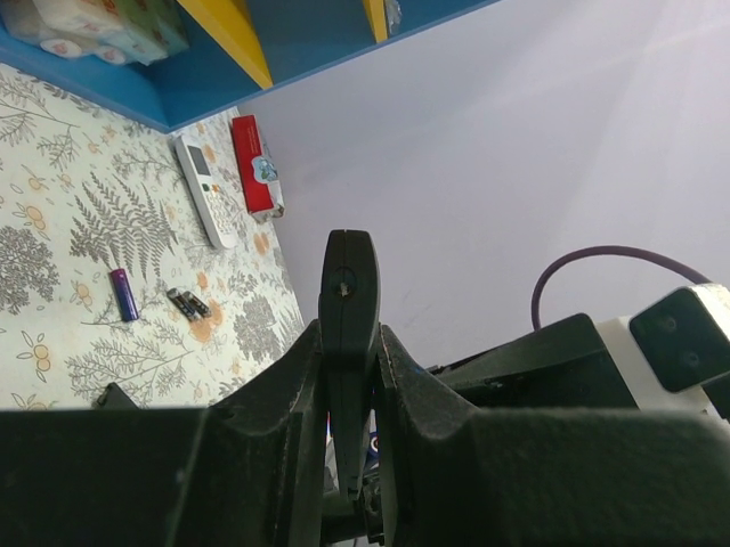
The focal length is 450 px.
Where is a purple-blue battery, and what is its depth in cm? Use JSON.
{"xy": [128, 308], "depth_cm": 35.1}
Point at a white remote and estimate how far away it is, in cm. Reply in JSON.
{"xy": [203, 188], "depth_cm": 53.1}
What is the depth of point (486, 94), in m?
0.827
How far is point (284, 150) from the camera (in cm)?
89.8
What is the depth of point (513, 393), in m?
0.219
